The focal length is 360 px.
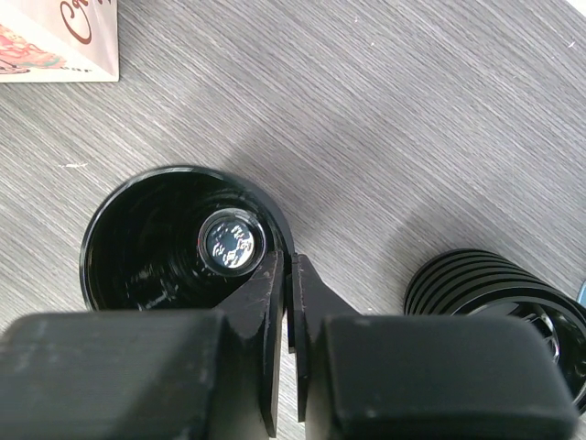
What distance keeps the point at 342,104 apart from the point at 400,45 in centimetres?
6.1

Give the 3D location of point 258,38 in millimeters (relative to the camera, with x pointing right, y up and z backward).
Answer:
(-27, 135, -266)

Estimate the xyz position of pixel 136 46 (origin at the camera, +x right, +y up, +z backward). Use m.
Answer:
(-0.119, 0.131, -0.268)

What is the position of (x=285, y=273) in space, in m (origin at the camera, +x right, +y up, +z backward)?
(-0.004, -0.021, -0.139)

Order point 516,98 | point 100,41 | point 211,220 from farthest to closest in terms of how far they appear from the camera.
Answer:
1. point 516,98
2. point 100,41
3. point 211,220

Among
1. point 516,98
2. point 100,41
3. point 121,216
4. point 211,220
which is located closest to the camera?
point 121,216

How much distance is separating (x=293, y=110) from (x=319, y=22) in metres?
0.07

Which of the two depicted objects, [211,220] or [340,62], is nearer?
[211,220]

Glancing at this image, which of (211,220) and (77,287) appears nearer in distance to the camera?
(211,220)

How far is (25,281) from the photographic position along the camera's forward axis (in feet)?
0.92

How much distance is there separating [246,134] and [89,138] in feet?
0.40

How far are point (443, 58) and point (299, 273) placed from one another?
0.756 feet

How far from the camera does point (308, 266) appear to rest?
127 millimetres

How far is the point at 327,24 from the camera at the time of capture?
26.5cm

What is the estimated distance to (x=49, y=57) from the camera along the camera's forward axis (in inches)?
8.90

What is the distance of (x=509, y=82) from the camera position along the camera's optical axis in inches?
10.42

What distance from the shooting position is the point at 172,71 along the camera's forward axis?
0.27m

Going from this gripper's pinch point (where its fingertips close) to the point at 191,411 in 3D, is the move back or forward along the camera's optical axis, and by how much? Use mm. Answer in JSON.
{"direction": "back", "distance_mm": 113}

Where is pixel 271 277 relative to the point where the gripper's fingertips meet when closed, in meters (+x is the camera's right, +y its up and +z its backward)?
(-0.004, 0.000, 0.036)

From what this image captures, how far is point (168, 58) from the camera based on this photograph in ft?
0.88

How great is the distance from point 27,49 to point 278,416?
1.003 feet

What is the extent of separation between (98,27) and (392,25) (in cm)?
20.7

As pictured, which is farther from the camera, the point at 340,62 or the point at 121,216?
the point at 340,62

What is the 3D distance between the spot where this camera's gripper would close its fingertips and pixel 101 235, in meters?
0.08

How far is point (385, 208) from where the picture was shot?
27.1 centimetres

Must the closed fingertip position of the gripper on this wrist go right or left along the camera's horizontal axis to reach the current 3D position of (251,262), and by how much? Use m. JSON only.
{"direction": "left", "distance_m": 0.024}

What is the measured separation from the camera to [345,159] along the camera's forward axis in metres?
0.27
